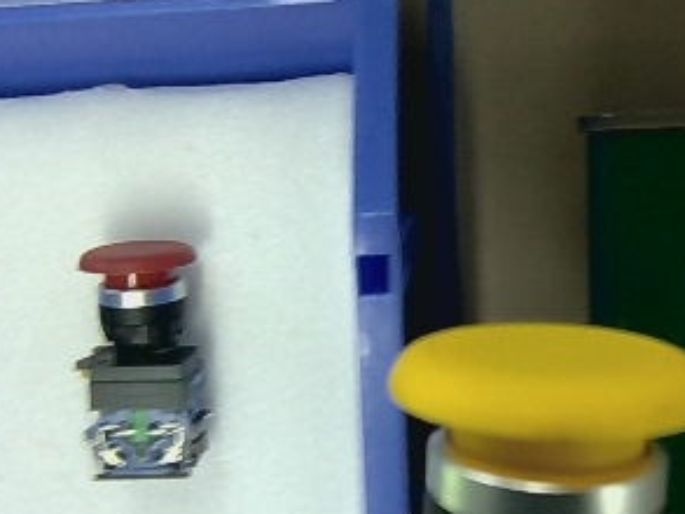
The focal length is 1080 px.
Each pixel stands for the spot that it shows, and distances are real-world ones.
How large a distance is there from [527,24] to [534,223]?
0.074 m

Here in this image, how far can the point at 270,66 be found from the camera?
1.247 feet

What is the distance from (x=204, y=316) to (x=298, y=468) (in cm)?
6.5

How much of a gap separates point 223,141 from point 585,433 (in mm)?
274

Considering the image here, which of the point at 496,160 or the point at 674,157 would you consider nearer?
the point at 674,157

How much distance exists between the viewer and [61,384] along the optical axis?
1.333 feet

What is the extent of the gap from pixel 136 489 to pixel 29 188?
116mm

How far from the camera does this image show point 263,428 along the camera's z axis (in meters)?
0.400

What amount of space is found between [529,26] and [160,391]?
188mm

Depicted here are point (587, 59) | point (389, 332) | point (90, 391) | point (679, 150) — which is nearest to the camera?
point (389, 332)

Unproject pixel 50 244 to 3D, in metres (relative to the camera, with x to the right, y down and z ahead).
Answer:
(-0.103, -0.004, 0.401)

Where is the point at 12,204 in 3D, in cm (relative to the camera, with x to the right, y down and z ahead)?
(-11.6, -1.8, 40.1)

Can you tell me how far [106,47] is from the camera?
1.213ft

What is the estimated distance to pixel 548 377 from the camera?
0.140 m

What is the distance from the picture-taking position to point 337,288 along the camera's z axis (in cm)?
39.1

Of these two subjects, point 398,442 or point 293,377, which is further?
point 293,377

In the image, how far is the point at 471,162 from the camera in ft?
1.349

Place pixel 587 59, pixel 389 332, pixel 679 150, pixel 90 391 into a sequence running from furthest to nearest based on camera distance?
pixel 587 59, pixel 90 391, pixel 679 150, pixel 389 332

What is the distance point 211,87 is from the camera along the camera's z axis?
38.9cm

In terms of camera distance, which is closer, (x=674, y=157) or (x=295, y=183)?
(x=674, y=157)

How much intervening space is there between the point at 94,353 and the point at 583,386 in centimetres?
27.6

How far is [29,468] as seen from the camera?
0.411 meters

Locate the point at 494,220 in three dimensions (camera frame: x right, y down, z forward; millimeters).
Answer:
(58, -14, 413)
